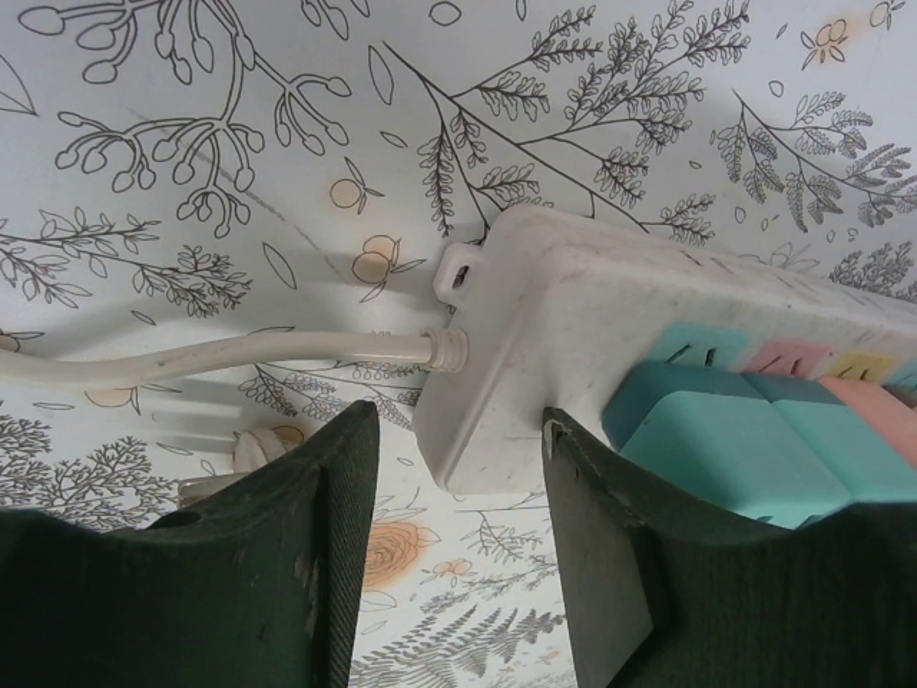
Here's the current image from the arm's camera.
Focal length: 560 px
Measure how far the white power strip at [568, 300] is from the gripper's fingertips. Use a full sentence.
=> Distance from the claw tips to the white power strip at [568, 300] is estimated at 0.045 m.
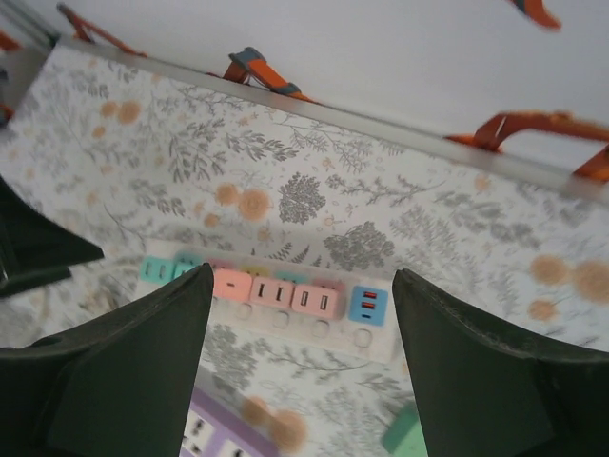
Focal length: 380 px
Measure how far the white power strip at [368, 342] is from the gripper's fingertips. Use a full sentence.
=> Distance from the claw tips to the white power strip at [368, 342] is estimated at 0.230 m.
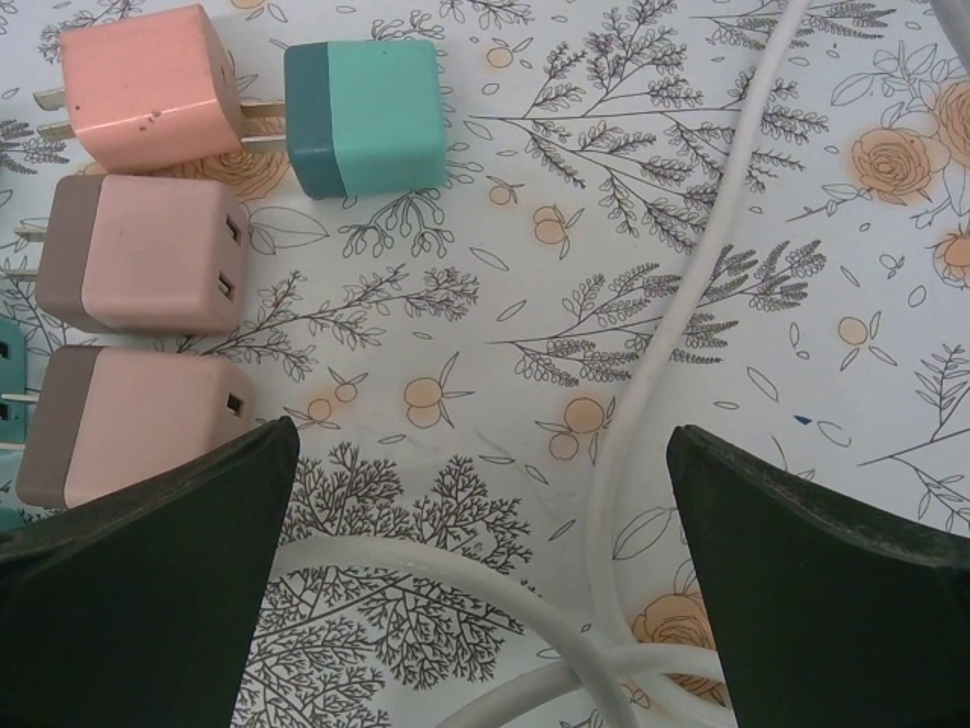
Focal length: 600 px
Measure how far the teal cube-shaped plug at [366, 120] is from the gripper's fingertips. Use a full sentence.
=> Distance from the claw tips to the teal cube-shaped plug at [366, 120] is estimated at 0.096 m.
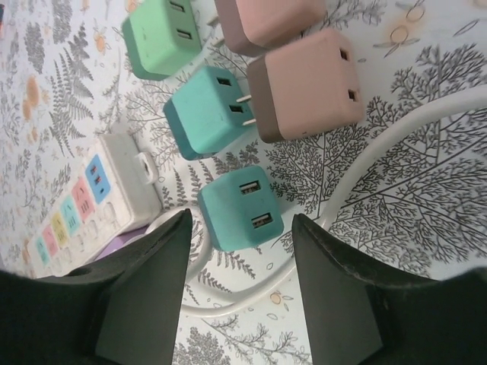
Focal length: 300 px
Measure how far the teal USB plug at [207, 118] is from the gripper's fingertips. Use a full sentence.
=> Distance from the claw tips to the teal USB plug at [207, 118] is estimated at 0.060 m.
